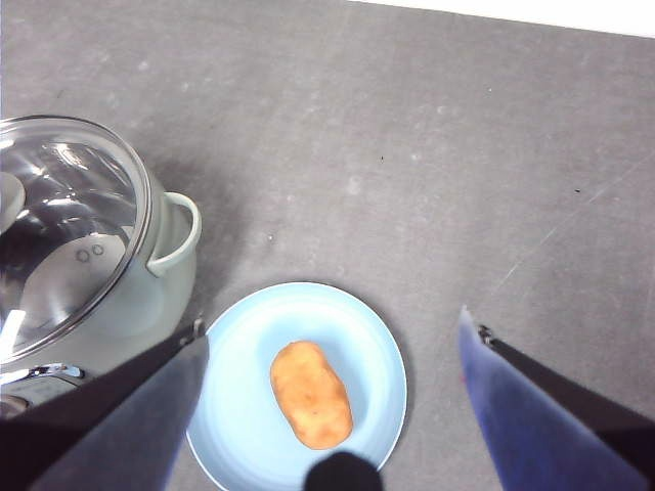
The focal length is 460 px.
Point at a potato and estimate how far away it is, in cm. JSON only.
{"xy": [310, 394], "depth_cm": 38.0}
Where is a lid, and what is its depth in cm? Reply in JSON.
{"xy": [61, 235], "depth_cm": 48.8}
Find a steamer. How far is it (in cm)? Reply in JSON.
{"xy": [154, 297], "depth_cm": 38.2}
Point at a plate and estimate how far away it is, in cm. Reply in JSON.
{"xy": [347, 327], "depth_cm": 45.7}
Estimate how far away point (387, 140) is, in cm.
57.6
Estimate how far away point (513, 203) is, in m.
0.52
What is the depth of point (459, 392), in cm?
43.2
